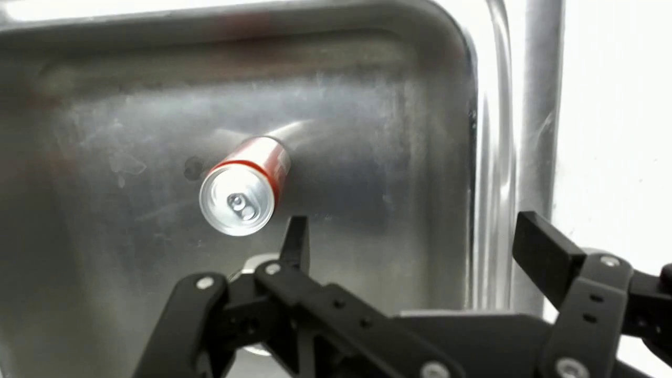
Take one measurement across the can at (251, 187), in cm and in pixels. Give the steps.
Real size ≈ 5.1 cm
Edge pixels: (212, 168), (277, 200)
Apparent size = √((277 − 212)² + (200 − 168)²) = 72 px
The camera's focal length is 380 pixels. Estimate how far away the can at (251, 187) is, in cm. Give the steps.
Depth = focal length × real size ÷ apparent size = 380 × 5.1 ÷ 72 = 26.9 cm
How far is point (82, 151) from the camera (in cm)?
36.8
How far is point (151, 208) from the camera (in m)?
0.389
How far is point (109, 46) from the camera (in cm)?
30.8
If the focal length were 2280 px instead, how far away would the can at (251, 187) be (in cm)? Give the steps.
Depth = focal length × real size ÷ apparent size = 2280 × 5.1 ÷ 72 = 161.5 cm
